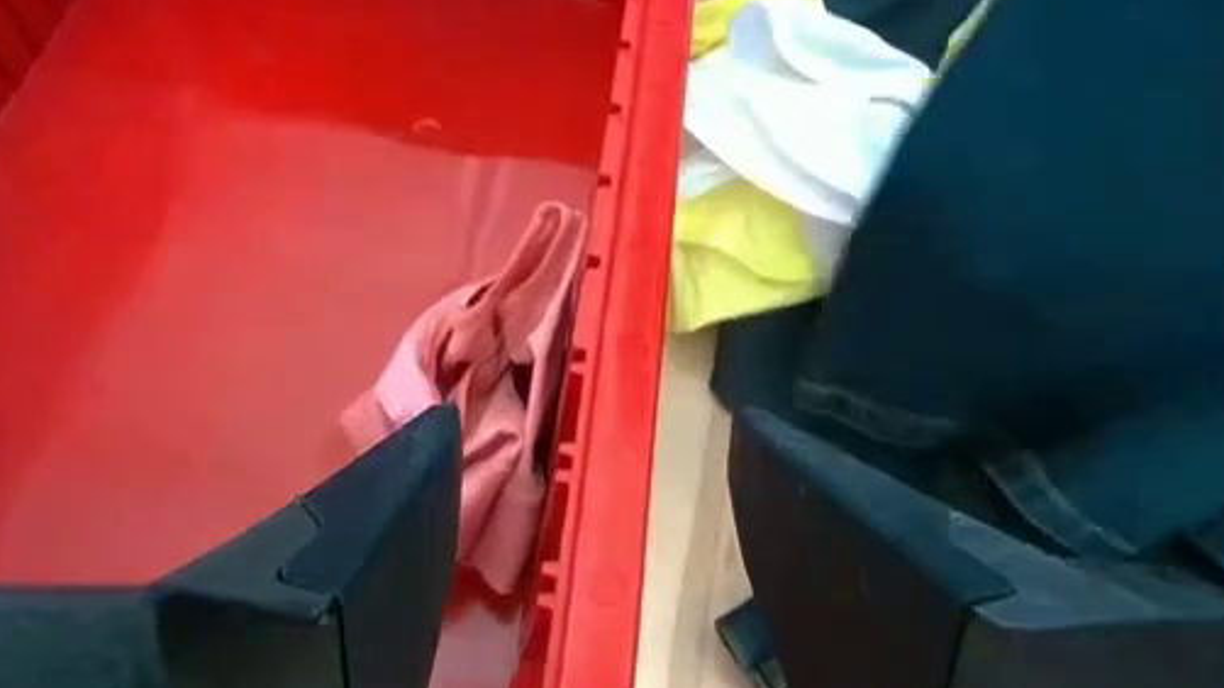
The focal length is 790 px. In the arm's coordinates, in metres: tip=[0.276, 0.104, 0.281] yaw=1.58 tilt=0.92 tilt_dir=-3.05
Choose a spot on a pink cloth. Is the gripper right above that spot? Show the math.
Pink cloth: pixel (483, 364)
Going straight down, the gripper lands at: (613, 595)
Error right in the image ≈ -0.049 m
Error up in the image ≈ 0.112 m
Image right, in the arm's axes = (cos(yaw), sin(yaw)) = (cos(1.58), sin(1.58)) = (-0.009, 1.000)
Image up, in the arm's axes = (-sin(yaw), cos(yaw)) = (-1.000, -0.009)
Move = error right × image right + error up × image up = -0.049 × (-0.009, 1.000) + 0.112 × (-1.000, -0.009) = (-0.112, -0.050) m
Goal = tip + move = (0.276, 0.104) + (-0.112, -0.050) = (0.164, 0.054) m
Length of the move = √((-0.112)² + (-0.050)²) = 0.123 m
Lined up (within 0.02 m)? 0.123 ≥ 0.02, so no
